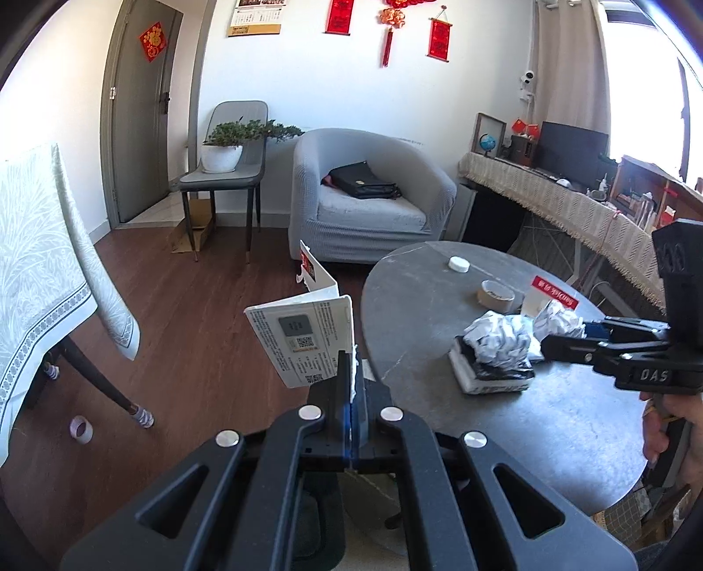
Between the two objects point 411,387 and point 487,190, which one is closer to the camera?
point 411,387

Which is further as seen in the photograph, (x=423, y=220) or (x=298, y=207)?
(x=423, y=220)

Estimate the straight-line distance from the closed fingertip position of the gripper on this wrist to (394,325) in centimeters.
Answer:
13.5

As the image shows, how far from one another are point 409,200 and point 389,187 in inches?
4.88

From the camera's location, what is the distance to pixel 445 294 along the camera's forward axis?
317 millimetres

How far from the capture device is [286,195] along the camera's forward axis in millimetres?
1566

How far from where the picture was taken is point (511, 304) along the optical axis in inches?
11.82

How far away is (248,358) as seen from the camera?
820 mm

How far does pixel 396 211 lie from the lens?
110.8 centimetres

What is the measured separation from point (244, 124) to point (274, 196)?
1.747 feet

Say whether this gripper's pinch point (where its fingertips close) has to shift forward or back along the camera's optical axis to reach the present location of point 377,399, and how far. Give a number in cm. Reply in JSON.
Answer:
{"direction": "back", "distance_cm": 3.7}

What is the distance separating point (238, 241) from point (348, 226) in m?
0.759

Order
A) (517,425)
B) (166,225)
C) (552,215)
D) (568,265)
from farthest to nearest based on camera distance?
(166,225)
(568,265)
(552,215)
(517,425)

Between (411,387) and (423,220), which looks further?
(423,220)

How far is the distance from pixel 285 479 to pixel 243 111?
5.403 feet

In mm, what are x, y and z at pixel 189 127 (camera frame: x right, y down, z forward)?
(-979, -1004, 1218)

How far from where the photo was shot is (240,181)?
3.486 ft

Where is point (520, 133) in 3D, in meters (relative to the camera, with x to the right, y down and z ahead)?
(1.199, -1.104, 1.372)

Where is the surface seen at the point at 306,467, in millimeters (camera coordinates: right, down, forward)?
(-12, 51, 66)

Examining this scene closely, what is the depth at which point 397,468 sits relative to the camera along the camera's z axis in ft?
0.214

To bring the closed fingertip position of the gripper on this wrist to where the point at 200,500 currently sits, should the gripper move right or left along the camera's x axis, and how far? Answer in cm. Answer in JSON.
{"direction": "left", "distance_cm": 3.5}

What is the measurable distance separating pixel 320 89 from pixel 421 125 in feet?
2.124

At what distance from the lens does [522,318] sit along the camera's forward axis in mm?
253

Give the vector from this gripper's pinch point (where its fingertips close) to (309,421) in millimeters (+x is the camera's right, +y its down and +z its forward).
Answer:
(-12, 6, -54)

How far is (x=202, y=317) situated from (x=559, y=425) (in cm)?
107.8

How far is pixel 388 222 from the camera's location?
1102mm

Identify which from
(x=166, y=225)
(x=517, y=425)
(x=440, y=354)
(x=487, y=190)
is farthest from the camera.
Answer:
(x=166, y=225)
